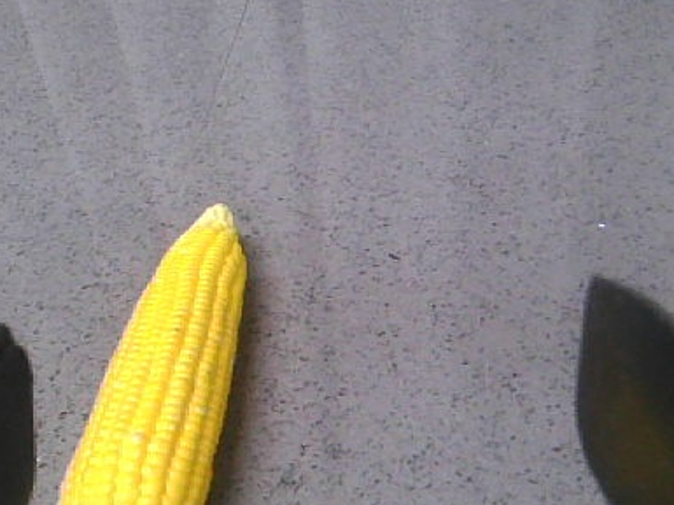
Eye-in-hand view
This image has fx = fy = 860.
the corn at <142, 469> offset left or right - 0.054 metres left
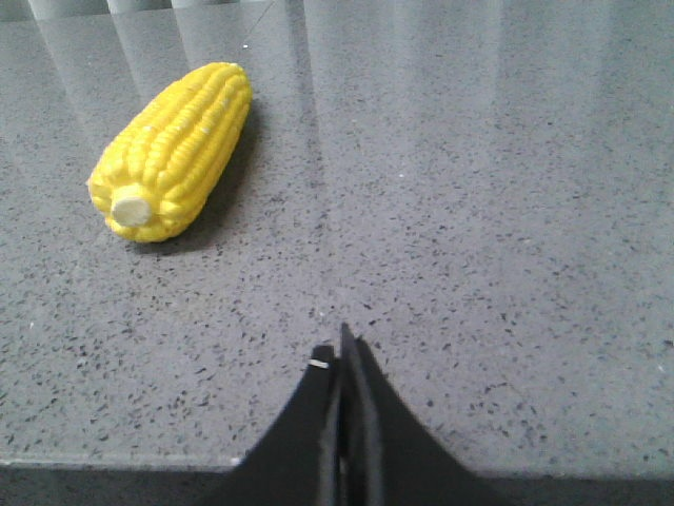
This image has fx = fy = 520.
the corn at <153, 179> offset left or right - 0.078 metres left
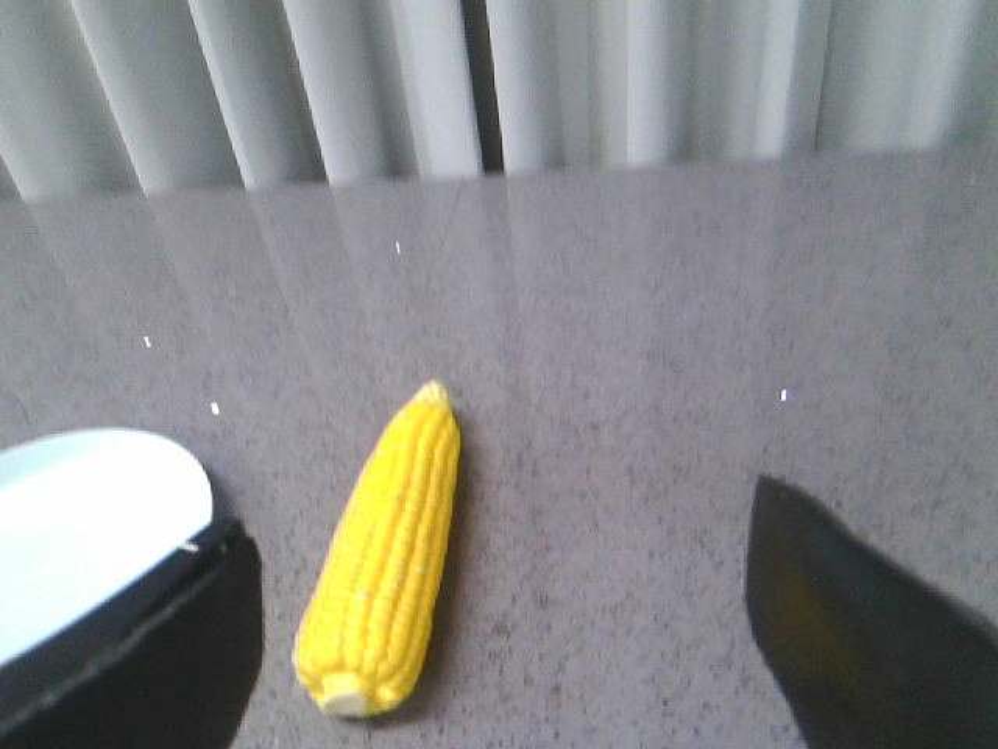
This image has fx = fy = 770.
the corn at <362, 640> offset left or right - 0.052 metres left
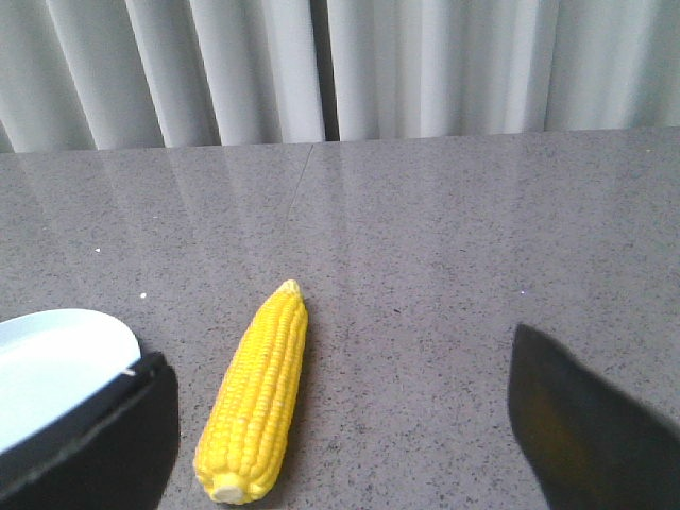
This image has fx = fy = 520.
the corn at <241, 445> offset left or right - 0.056 metres left
